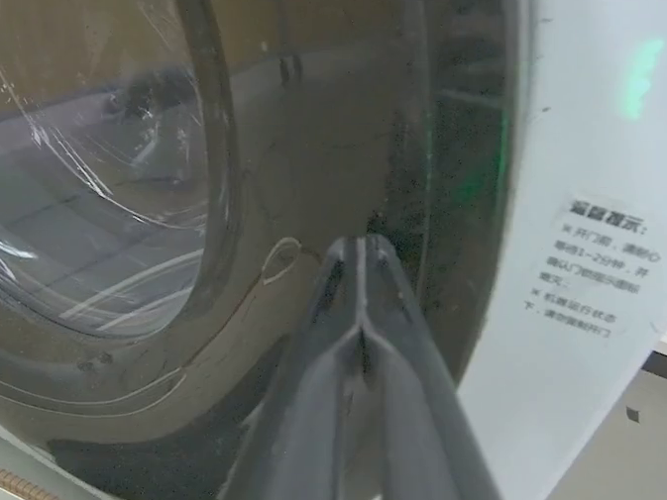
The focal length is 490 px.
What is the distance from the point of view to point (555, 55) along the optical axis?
135 millimetres

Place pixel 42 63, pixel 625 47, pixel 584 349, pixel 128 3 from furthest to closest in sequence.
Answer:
pixel 42 63 → pixel 128 3 → pixel 584 349 → pixel 625 47

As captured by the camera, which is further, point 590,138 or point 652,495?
point 652,495

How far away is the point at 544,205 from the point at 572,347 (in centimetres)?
6.1

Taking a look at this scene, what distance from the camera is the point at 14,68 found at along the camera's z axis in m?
0.301

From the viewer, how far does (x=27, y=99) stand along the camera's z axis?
0.311m

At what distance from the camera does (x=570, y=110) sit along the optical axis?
0.462 ft

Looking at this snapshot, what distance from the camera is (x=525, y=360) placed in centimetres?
19.7

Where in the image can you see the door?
(314, 70)

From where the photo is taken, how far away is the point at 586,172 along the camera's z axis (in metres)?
0.149

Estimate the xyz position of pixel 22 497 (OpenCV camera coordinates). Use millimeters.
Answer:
(-253, 202, 407)

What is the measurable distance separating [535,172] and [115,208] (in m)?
0.258

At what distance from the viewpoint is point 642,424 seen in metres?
0.711

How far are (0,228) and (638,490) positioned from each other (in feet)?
2.522

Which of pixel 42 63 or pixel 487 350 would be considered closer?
pixel 487 350

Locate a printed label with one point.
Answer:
(599, 268)

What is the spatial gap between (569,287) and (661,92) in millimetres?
72

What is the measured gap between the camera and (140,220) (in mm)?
307

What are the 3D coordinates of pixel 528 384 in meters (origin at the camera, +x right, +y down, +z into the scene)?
(0.082, 0.056, 0.203)
